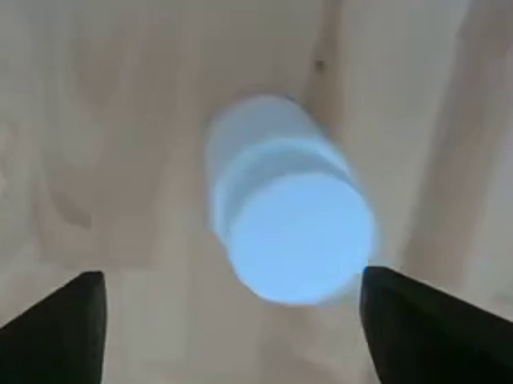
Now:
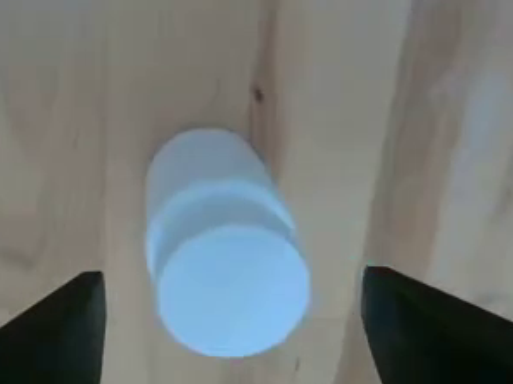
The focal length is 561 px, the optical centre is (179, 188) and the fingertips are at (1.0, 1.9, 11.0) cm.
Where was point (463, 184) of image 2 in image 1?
out of view
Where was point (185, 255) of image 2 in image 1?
[254, 206]
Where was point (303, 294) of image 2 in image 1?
[365, 241]
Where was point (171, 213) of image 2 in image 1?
[237, 173]
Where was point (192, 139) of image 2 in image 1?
[255, 105]
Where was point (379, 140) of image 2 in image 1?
[432, 115]
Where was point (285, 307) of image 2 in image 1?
[351, 255]
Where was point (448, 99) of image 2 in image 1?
[503, 81]
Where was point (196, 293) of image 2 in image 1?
[262, 241]
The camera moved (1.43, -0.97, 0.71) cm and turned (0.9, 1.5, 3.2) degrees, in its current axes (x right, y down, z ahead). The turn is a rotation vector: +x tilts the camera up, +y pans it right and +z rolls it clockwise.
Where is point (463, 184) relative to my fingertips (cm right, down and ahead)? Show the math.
In image 1: out of view, so can't triangulate
Depth by eye ≈ 19.7 cm
Right of the camera = (x - centre x) · depth / focal length = (463 - 179) · 19.7 / 561 = 10.0 cm
Down from the camera = (y - centre y) · depth / focal length = (184 - 188) · 19.7 / 561 = -0.1 cm
Offset = (right, down, depth) - fingertips = (10.0, -0.1, 19.7) - (1.0, 1.9, 11.0) = (9.0, -2.0, 8.7) cm
Between the fingers? no
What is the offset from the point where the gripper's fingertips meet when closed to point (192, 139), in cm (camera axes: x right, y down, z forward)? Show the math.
In image 1: (255, 105)
Lens distortion: small
Corrected for the turn = (255, 105) rotated by (-0.9, -1.5, -3.2) degrees = (235, 111)
Shift in x = 235 - 192 = 43 px
Pixels from centre = 235 - 179 = 56 px
Depth = (focal length · move right - pixels from centre · move ahead) / shift = (561 · 1.43 - 56 · 0.71) / 43 = (802.23 - 39.76) / 43 = 762.47 / 43 = 17.7 cm
Right of the camera = (x - centre x) · depth / focal length = (192 - 179) · 17.7 / 561 = 0.4 cm
Down from the camera = (y - centre y) · depth / focal length = (139 - 188) · 17.7 / 561 = -1.5 cm
Offset = (right, down, depth) - fingertips = (0.4, -1.5, 17.7) - (1.0, 1.9, 11.0) = (-0.6, -3.4, 6.7) cm
Between the fingers? no
